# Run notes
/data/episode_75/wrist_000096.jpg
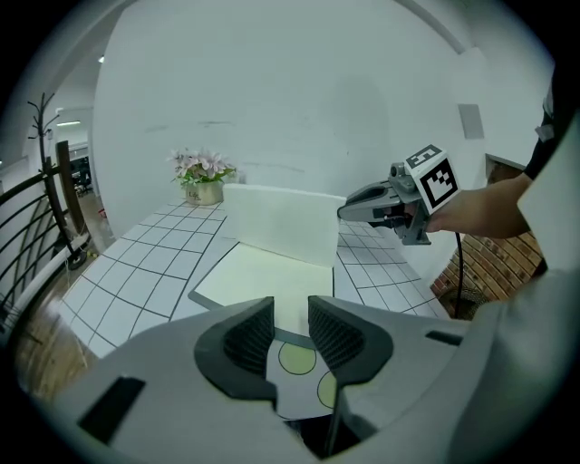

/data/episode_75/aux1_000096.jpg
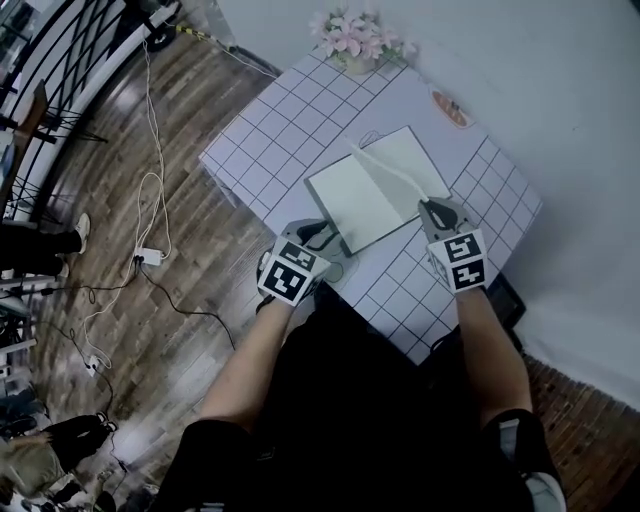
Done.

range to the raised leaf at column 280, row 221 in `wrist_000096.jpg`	25.5 cm
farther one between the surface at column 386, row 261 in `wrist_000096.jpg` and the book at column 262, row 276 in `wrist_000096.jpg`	the surface at column 386, row 261 in `wrist_000096.jpg`
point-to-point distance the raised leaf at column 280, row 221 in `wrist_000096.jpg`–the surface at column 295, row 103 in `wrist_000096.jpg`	48.9 cm
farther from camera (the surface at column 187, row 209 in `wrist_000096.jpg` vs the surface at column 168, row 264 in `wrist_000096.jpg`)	the surface at column 187, row 209 in `wrist_000096.jpg`
